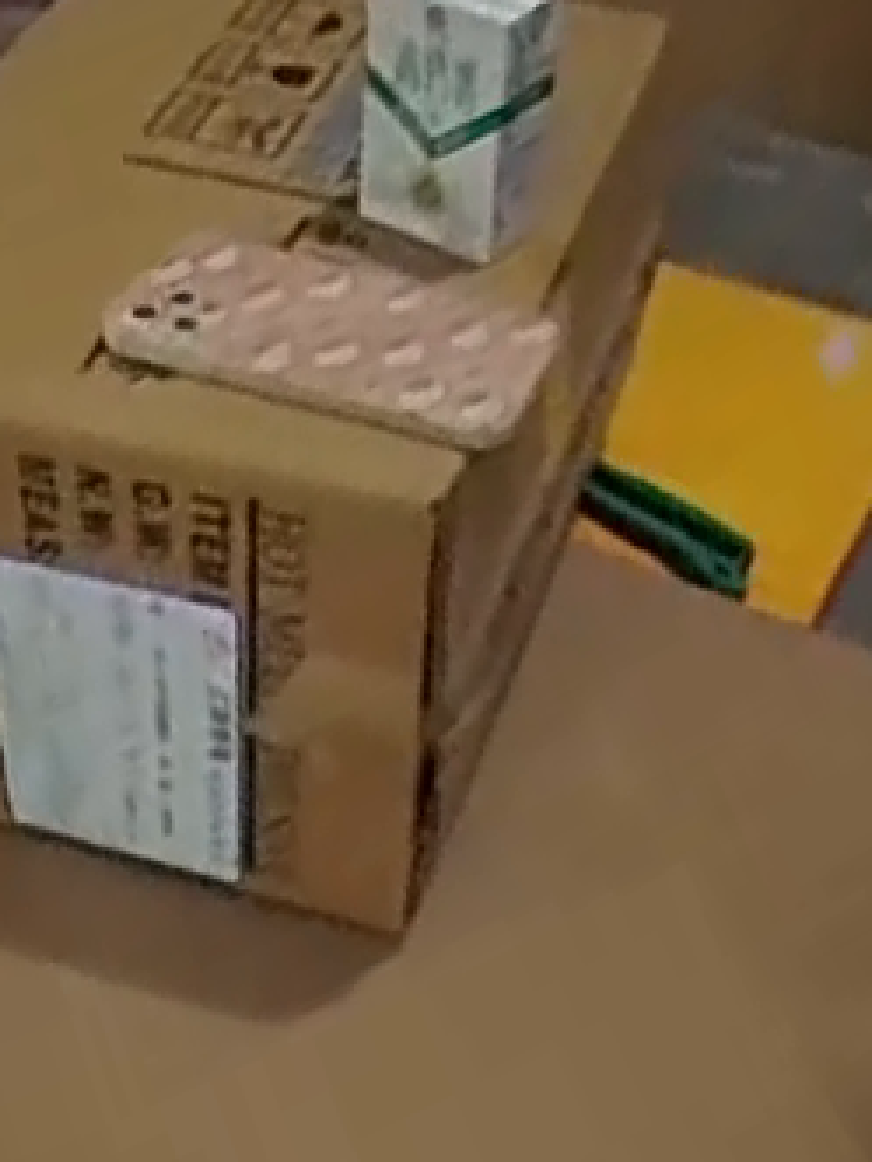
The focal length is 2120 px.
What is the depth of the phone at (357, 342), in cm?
79.6
